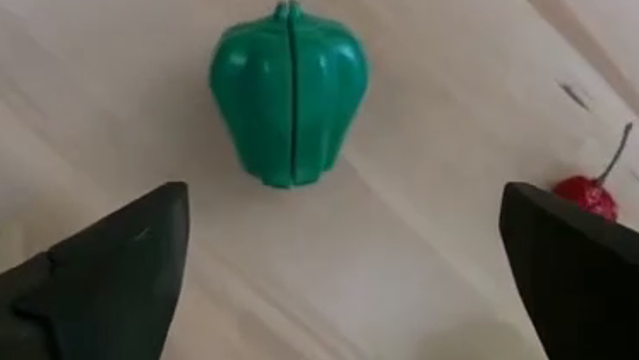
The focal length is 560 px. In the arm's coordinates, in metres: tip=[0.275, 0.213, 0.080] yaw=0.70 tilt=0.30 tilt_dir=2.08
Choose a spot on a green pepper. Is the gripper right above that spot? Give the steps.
Green pepper: pixel (288, 117)
Where the gripper would land: (328, 165)
Error right in the image ≈ -0.013 m
Error up in the image ≈ 0.015 m
Image right, in the arm's axes = (cos(yaw), sin(yaw)) = (cos(0.70), sin(0.70)) = (0.765, 0.644)
Image up, in the arm's axes = (-sin(yaw), cos(yaw)) = (-0.644, 0.765)
Move = error right · image right + error up · image up = -0.013 · (0.765, 0.644) + 0.015 · (-0.644, 0.765) = (-0.020, 0.003) m
Goal = tip + move = (0.275, 0.213) + (-0.020, 0.003) = (0.255, 0.216) m
Distance to move = √((-0.020)² + 0.003²) = 0.02022 m
Lined up (within 0.02 m)? 0.02022 ≥ 0.02, so no
